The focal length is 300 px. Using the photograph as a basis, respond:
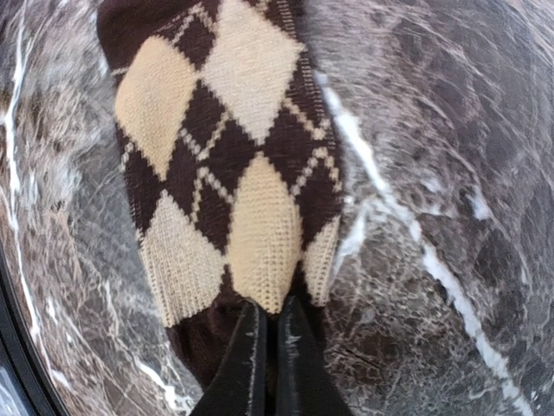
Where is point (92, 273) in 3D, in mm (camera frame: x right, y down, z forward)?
(-75, 27, 109)

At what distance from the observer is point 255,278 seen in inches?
3.47

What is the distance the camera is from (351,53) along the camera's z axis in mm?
90

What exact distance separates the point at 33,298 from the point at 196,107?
13.1 centimetres

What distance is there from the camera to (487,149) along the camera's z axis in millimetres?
80

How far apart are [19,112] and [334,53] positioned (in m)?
0.17

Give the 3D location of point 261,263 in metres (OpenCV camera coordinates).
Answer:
(-0.002, 0.017, 0.088)

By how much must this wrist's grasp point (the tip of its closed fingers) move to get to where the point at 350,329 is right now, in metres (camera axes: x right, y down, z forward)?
(0.026, 0.009, 0.008)

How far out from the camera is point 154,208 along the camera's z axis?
10.0cm

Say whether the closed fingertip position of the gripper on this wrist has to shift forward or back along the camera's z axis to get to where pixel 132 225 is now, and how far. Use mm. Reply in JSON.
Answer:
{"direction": "forward", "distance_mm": 24}

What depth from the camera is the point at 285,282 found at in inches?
3.45

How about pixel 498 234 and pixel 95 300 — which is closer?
pixel 498 234

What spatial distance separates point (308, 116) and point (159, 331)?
3.71 inches

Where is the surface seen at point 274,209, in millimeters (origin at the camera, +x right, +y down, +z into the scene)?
(2, 0, 90)

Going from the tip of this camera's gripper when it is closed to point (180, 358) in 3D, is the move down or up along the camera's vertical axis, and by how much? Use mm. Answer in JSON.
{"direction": "down", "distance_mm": 26}

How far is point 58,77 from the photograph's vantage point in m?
0.12

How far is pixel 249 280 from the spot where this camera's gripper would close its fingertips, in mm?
13

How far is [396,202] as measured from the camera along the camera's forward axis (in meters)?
0.09

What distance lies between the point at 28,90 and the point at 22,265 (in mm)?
98

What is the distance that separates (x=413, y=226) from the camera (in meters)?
0.09

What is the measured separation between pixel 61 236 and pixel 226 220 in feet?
0.28

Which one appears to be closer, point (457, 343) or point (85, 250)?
point (457, 343)

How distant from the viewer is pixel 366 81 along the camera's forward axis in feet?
0.29

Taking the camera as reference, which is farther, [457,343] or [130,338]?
[130,338]

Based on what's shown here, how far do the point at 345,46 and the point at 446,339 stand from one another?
107 millimetres
